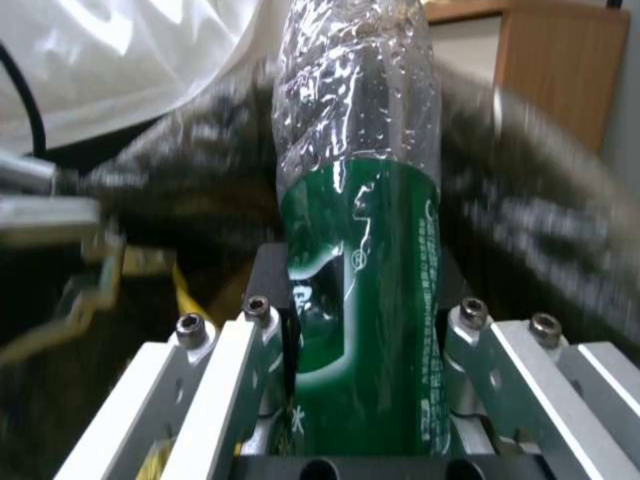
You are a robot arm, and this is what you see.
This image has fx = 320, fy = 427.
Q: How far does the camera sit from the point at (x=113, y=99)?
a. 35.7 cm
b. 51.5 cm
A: b. 51.5 cm
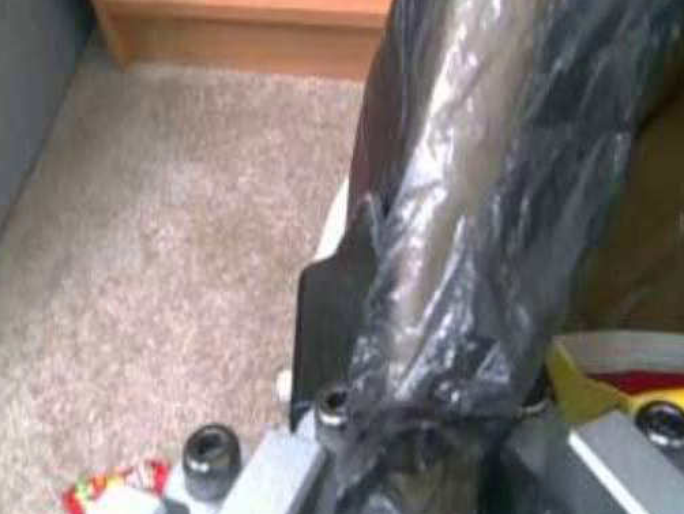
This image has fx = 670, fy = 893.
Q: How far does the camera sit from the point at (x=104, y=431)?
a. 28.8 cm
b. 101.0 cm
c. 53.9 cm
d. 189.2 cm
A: c. 53.9 cm
